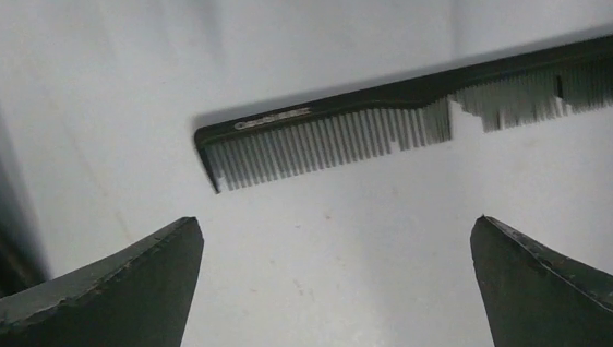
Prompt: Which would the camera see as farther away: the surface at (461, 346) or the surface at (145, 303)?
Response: The surface at (461, 346)

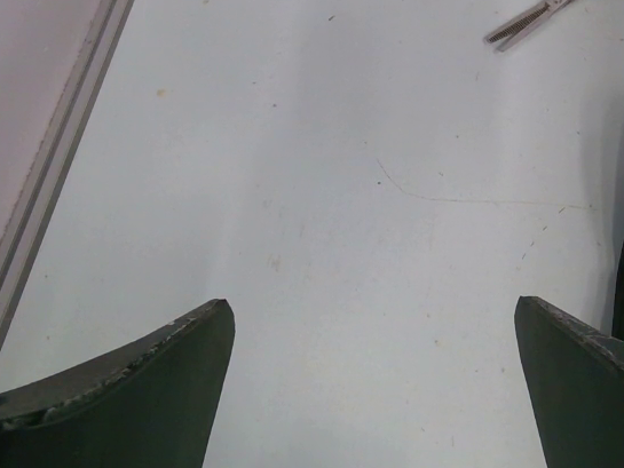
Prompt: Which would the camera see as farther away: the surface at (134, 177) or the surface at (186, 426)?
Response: The surface at (134, 177)

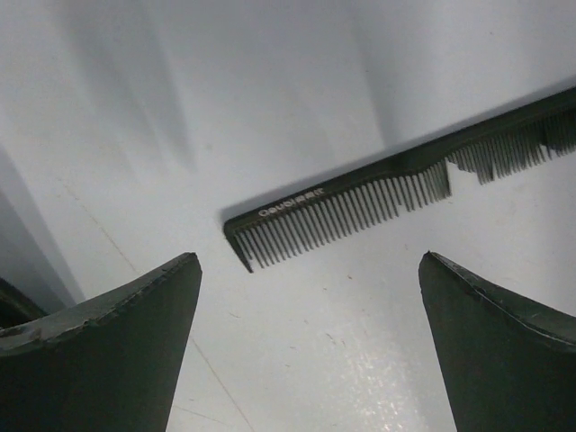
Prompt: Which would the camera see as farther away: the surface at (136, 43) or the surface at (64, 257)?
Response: The surface at (64, 257)

